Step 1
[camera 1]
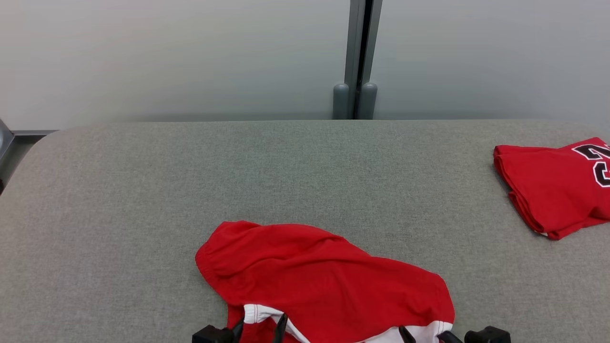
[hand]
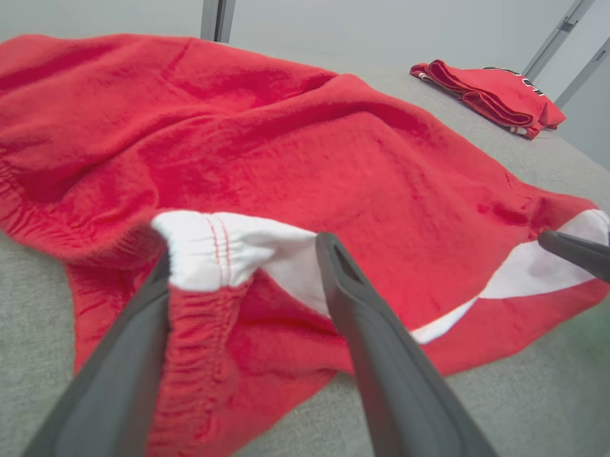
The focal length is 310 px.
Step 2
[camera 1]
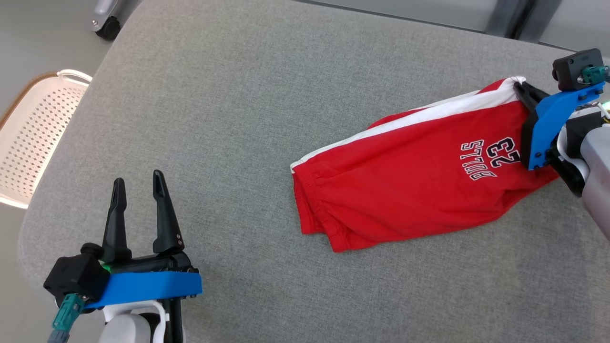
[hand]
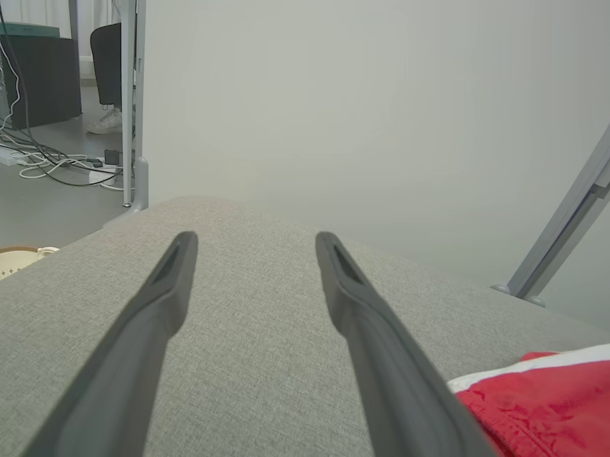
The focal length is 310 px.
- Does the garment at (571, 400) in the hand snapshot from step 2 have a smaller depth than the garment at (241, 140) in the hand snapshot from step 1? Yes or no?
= No
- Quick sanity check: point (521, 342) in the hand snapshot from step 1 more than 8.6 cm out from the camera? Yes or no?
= Yes
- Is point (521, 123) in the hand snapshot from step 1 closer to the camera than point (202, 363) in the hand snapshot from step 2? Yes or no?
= No
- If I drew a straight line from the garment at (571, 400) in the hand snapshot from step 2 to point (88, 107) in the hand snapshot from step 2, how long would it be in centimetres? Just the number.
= 295
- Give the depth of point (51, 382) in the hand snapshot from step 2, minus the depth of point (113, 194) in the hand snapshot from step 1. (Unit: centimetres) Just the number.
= 6
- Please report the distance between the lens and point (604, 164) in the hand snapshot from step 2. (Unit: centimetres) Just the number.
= 59
